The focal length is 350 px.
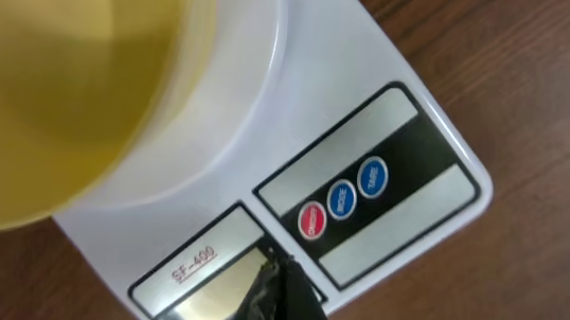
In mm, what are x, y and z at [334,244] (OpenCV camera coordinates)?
(20, 33, 136)

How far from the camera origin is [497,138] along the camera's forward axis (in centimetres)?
13.8

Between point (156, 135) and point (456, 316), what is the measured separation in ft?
0.479

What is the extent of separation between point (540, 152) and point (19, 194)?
7.12 inches

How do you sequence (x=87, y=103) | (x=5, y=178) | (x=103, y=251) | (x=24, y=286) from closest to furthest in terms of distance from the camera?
(x=5, y=178) < (x=87, y=103) < (x=103, y=251) < (x=24, y=286)

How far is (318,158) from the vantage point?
0.423ft

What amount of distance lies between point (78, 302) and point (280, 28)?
17.4 centimetres

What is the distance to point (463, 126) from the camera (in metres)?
0.139

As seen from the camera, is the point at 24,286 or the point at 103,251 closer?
the point at 103,251

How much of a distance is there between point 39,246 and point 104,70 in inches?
4.65

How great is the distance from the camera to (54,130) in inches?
4.66

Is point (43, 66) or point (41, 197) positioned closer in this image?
point (41, 197)

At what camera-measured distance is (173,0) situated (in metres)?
0.109

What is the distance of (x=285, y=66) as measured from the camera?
0.123 metres

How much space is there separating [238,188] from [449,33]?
104mm

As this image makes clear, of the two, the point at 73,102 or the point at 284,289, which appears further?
the point at 73,102

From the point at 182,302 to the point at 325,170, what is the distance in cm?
8.5

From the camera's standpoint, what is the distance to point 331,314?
14.7 cm

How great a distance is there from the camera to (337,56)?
0.121 metres

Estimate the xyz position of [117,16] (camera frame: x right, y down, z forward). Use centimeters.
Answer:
(-5.8, -4.9, 11.8)

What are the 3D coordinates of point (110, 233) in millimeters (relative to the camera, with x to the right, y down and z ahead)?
(-74, 31, 146)

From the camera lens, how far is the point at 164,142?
0.120 meters

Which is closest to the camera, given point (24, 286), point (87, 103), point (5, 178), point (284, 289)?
point (284, 289)
